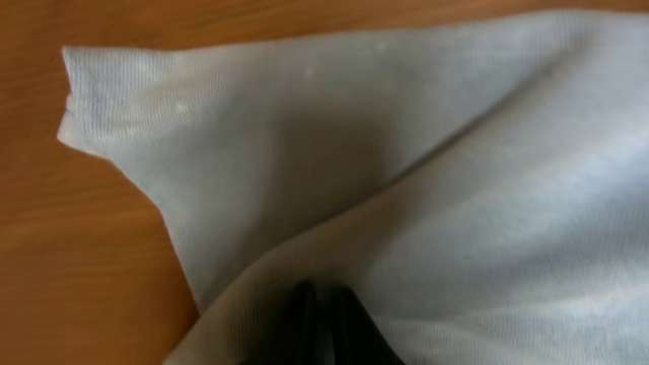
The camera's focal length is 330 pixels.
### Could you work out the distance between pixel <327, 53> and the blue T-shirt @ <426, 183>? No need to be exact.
4 cm

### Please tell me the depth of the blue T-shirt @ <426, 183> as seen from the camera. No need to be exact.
9 cm

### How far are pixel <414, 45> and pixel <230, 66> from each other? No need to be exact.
5 cm

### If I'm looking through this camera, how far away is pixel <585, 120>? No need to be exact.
8 cm

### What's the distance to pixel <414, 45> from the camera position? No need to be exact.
9 cm

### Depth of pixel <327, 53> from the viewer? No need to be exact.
9 cm

